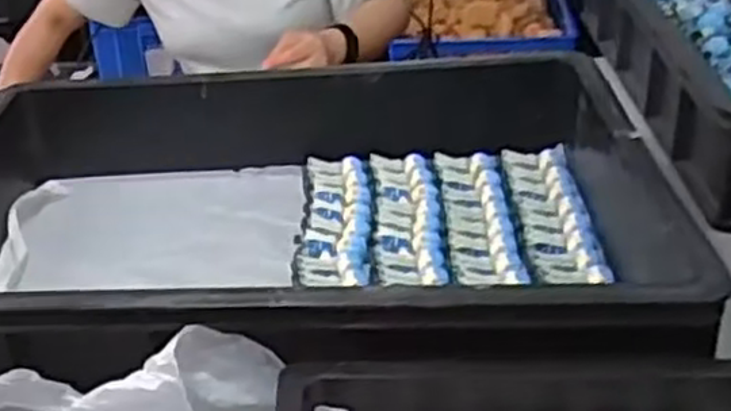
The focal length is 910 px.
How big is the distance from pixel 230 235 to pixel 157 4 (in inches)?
24.53

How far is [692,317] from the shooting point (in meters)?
0.584

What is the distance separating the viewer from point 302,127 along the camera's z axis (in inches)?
36.07

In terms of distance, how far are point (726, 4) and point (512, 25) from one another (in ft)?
3.757

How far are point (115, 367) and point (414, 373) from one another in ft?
0.621

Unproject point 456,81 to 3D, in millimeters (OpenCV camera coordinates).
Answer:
(82, -117, 887)

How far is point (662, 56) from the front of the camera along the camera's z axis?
0.932 meters

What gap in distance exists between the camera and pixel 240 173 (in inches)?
36.76

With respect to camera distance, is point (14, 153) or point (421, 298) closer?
point (421, 298)

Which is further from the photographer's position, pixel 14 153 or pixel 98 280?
pixel 14 153

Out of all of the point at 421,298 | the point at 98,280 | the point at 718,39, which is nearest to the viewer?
the point at 421,298

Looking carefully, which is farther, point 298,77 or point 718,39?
point 718,39

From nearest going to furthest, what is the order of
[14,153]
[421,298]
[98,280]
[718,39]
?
[421,298] → [98,280] → [14,153] → [718,39]

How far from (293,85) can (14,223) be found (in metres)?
0.302

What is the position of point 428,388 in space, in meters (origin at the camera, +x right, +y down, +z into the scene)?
(0.036, 0.112, 0.578)

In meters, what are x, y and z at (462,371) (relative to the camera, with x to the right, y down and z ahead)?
(0.057, 0.102, 0.583)

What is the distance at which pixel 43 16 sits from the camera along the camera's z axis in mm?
1407

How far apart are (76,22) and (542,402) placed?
43.86 inches

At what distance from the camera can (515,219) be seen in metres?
0.816

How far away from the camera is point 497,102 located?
0.898m

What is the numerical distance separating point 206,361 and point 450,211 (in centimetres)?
32.0

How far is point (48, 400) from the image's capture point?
57.5cm

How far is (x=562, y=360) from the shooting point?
58.9cm
